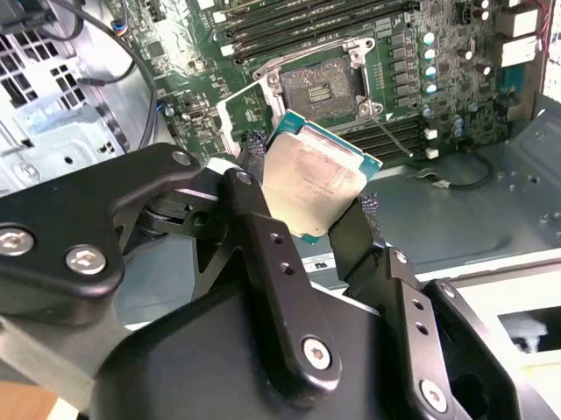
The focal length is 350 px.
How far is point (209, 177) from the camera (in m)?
0.111
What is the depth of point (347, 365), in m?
0.071
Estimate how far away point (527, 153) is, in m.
0.258
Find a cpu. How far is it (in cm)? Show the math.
Pixel: (311, 178)
Endpoints: (265, 155), (349, 205)
Size in pixels = √((349 - 265)² + (205 - 155)²) = 98 px
Actual size ≈ 4.2 cm
Depth = focal length · actual size / size in pixels = 350 · 4.2 / 98 = 15.0 cm
